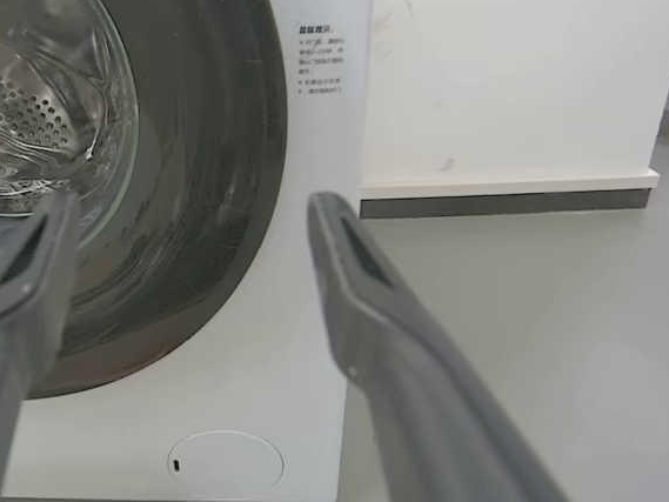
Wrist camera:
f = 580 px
Prompt: Guess how far the spot at pixel (106,318) is from the lens.
1) 735 mm 2) 1235 mm 3) 260 mm 4) 437 mm
Response: 4

Prompt: Between the spot at pixel (105,4) and the spot at pixel (400,42), how far is it?
1) 454 mm 2) 1167 mm 3) 728 mm
Response: 3

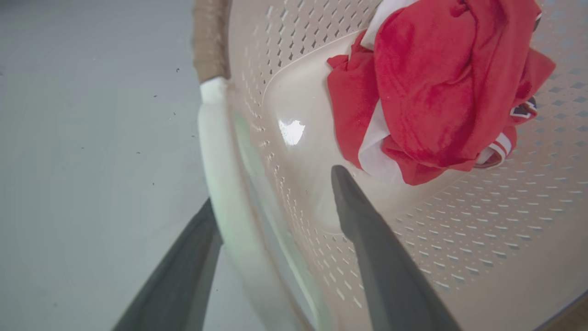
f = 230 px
Prompt: Guess how far the basket wall at pixel (459,230) is from the lens.
1) 205 mm 2) 141 mm
Response: 1

Prompt: Between the basket wall at pixel (459,230) and the spot at pixel (87,303), how far is it?
1) 1939 mm 2) 401 mm 3) 882 mm 4) 183 mm
Response: 2

